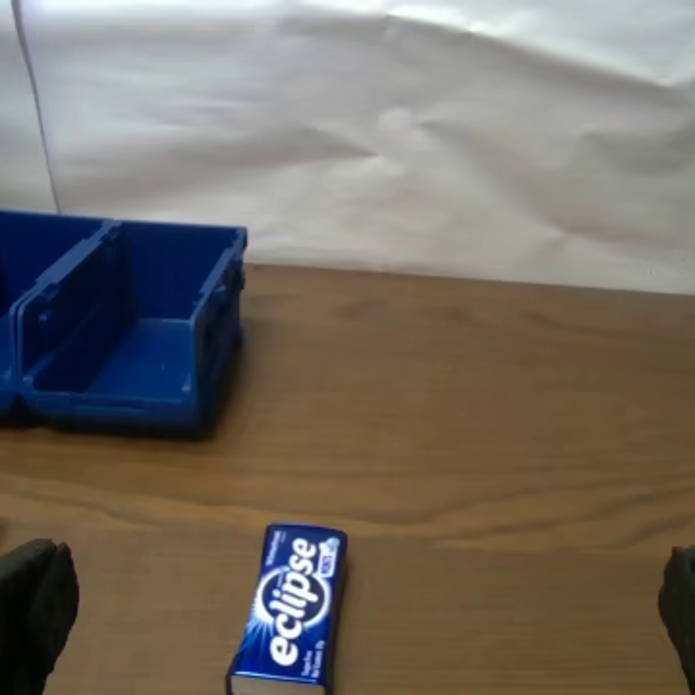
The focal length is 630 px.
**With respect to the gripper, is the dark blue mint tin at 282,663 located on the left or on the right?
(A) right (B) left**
B

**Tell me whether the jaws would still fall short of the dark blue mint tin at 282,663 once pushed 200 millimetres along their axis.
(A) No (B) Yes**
A

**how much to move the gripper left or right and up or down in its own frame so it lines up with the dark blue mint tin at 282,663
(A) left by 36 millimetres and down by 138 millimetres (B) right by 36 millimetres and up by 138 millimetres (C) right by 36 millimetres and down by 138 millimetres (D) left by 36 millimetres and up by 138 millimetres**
A

